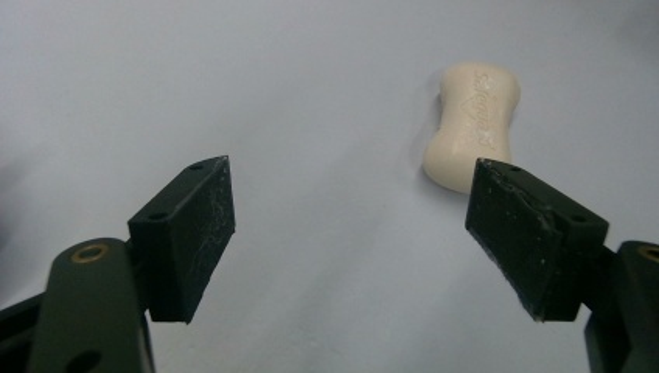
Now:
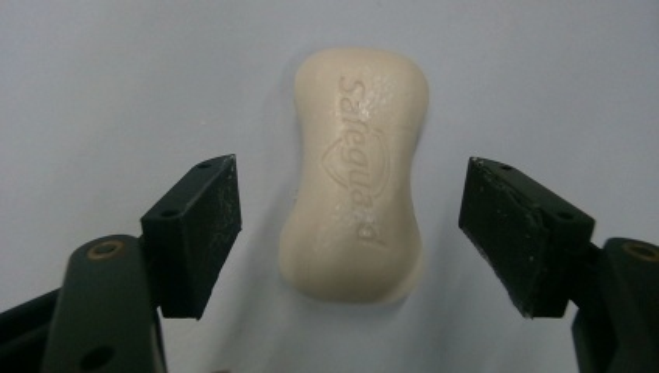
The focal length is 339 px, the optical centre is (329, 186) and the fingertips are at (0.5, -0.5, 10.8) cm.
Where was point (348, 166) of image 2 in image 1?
[476, 110]
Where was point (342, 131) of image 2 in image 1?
[474, 94]
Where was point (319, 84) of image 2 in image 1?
[461, 72]
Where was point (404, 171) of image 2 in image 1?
[507, 121]
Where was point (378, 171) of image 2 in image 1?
[492, 115]
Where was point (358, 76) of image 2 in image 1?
[484, 72]
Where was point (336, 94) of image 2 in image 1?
[472, 77]
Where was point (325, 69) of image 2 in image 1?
[465, 66]
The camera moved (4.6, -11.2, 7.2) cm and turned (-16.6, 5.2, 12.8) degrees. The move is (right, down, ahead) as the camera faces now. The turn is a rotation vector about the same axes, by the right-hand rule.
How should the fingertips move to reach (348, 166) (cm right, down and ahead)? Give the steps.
Same point in image 1: (476, 110)
Lens distortion: small
Corrected for the turn = (476, 110) rotated by (16.6, -5.2, -12.8) degrees = (423, -30)
Disparity in y = -30 − 166 = -196 px
Pixels from centre = -30 − 186 = -216 px
Depth = (focal length × move down − pixels from centre × move ahead) / disparity = (339 × (-11.2) − (-216) × 7.2) / (-196) = (-3796.8 − (-1555.2)) / (-196) = -2241.6 / (-196) = 11.4 cm
Right of the camera = (x − centre x) × depth / focal length = (348 − 329) × 11.4 / 339 = 0.6 cm
Down from the camera = (y − centre y) × depth / focal length = (166 − 186) × 11.4 / 339 = -0.7 cm
Offset = (right, down, depth) − fingertips = (0.6, -0.7, 11.4) − (0.5, -0.5, 10.8) = (0.1, -0.2, 0.6) cm
Between the fingers? maybe
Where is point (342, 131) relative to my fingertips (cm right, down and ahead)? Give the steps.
Same point in image 1: (474, 94)
Lens distortion: small
Corrected for the turn = (474, 94) rotated by (16.6, -5.2, -12.8) degrees = (419, -50)
Disparity in y = -50 − 131 = -181 px
Pixels from centre = -50 − 186 = -236 px
Depth = (focal length × move down − pixels from centre × move ahead) / disparity = (339 × (-11.2) − (-236) × 7.2) / (-181) = (-3796.8 − (-1699.2)) / (-181) = -2097.6 / (-181) = 11.6 cm
Right of the camera = (x − centre x) × depth / focal length = (342 − 329) × 11.6 / 339 = 0.4 cm
Down from the camera = (y − centre y) × depth / focal length = (131 − 186) × 11.6 / 339 = -1.9 cm
Offset = (right, down, depth) − fingertips = (0.4, -1.9, 11.6) − (0.5, -0.5, 10.8) = (-0.1, -1.4, 0.8) cm
Between the fingers? maybe
